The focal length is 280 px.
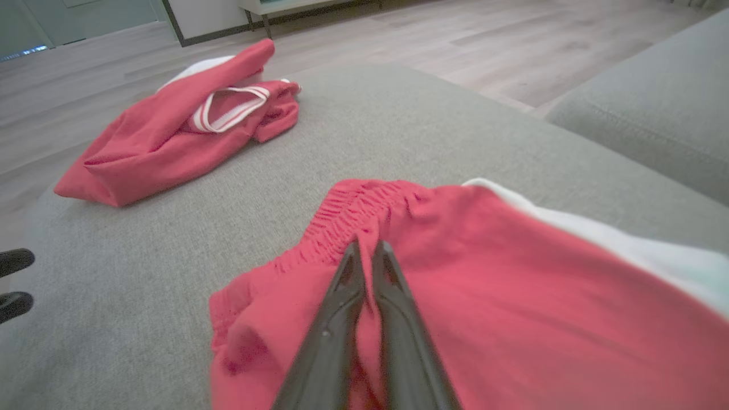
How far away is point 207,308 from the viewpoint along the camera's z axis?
148 mm

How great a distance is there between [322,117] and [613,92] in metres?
0.388

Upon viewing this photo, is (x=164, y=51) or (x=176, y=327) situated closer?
(x=176, y=327)

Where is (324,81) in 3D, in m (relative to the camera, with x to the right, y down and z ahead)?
(-0.051, -0.186, 0.353)

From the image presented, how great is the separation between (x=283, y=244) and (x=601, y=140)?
415 millimetres

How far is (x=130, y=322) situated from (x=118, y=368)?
0.025 metres

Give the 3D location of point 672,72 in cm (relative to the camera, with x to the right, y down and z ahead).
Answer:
(42.7, -21.7, 36.1)

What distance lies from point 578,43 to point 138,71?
2498mm

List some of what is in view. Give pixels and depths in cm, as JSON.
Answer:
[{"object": "gathered elastic waist", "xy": [342, 216], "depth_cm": 14.8}]

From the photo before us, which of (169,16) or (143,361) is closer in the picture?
(143,361)

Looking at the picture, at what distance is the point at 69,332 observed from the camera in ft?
0.505

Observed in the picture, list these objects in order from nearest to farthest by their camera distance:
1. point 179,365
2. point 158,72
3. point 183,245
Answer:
1. point 179,365
2. point 183,245
3. point 158,72

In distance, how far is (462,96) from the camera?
1.021 ft

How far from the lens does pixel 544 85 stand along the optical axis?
1127 mm

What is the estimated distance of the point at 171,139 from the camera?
0.716 feet

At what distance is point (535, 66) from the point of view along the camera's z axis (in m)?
1.261

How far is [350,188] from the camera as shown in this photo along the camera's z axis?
0.163m

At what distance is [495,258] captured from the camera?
0.465 ft
